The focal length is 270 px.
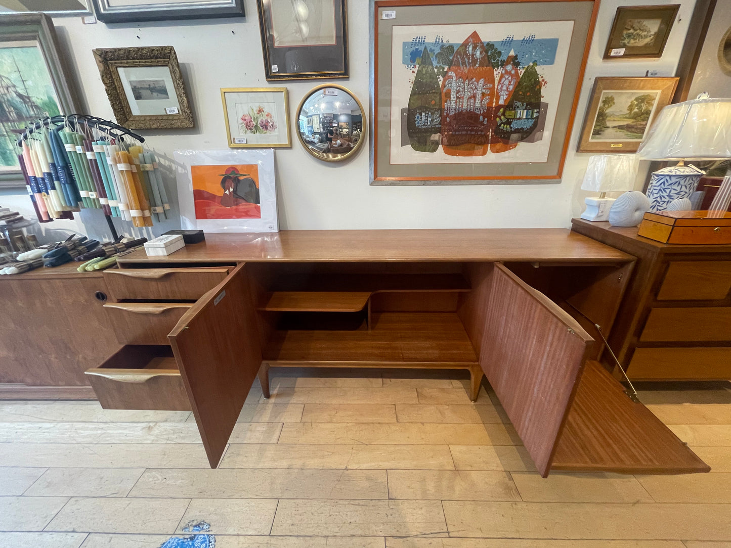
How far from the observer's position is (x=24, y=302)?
109 centimetres

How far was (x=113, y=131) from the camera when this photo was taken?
4.34ft

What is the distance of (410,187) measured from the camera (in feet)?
4.69

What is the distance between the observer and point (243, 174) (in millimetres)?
1408

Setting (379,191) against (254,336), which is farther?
(379,191)

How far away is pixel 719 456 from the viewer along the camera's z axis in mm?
1015

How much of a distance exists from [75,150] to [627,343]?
8.00 feet

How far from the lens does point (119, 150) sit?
1.16 meters

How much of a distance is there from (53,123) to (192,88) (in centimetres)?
61

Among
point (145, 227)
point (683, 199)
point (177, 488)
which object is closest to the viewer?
point (177, 488)

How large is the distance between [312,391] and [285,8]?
1.73m

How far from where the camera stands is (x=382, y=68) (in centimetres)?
123

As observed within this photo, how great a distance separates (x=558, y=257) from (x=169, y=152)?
1862 mm

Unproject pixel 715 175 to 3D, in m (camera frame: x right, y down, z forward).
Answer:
(1.67, -0.47, 1.30)

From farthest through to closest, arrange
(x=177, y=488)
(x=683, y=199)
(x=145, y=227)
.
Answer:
(x=145, y=227) > (x=683, y=199) > (x=177, y=488)

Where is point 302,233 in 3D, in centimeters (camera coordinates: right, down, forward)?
(-33, -21, 143)

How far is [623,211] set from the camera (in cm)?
115

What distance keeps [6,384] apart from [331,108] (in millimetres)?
1987

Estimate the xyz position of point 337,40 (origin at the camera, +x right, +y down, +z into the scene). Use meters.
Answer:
(-0.12, -1.03, 1.19)

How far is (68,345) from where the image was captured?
3.82 ft

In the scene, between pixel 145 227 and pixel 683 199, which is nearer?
pixel 683 199

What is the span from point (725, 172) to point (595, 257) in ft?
3.22

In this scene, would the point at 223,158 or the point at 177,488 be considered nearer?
the point at 177,488
